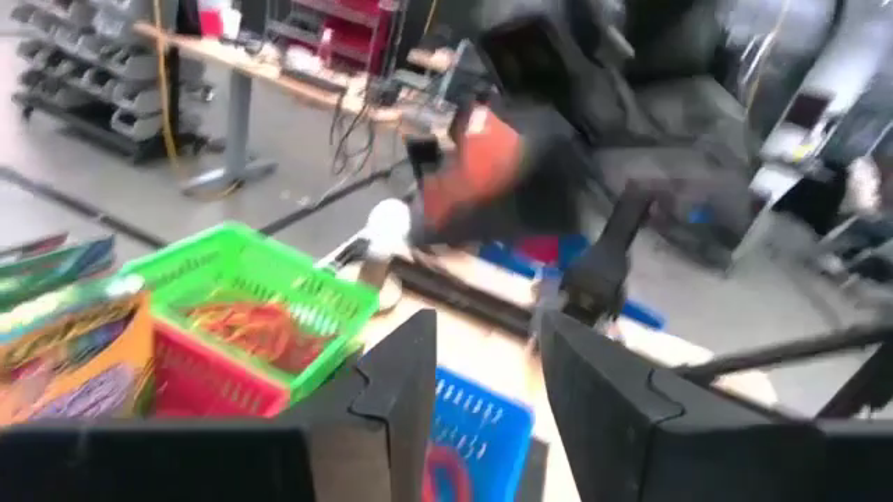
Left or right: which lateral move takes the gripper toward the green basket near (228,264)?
Left.
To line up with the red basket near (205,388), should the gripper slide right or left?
Left.
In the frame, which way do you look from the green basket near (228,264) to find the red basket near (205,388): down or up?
Down.
